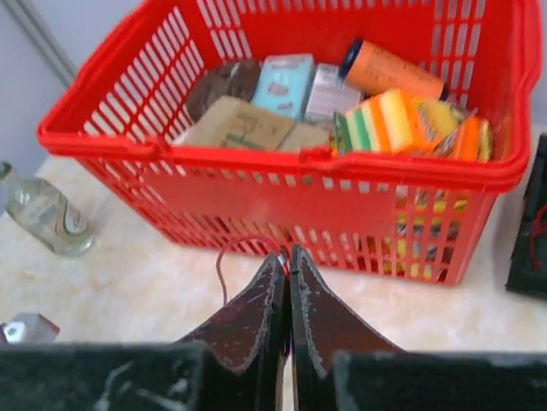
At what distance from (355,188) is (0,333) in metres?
0.29

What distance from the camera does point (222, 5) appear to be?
612 mm

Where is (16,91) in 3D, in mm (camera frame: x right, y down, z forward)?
(-454, -202, 827)

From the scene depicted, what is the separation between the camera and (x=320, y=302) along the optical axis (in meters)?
0.10

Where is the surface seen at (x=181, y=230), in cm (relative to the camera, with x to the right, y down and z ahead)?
(-11.4, 3.1, 58.0)

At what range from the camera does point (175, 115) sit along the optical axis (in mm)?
629

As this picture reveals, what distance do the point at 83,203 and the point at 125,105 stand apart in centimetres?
25.8

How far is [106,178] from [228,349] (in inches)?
18.10

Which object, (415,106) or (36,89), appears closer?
(415,106)

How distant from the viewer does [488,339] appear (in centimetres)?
45.7

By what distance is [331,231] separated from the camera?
458 millimetres

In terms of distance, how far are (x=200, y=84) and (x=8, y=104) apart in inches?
15.73

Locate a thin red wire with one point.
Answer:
(218, 262)

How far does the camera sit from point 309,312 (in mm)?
93

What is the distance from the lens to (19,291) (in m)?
0.67

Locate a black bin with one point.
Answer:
(534, 239)

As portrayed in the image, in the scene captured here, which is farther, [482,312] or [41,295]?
[41,295]

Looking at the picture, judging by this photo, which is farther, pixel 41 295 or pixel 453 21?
pixel 41 295

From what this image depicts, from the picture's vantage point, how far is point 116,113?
0.54 meters
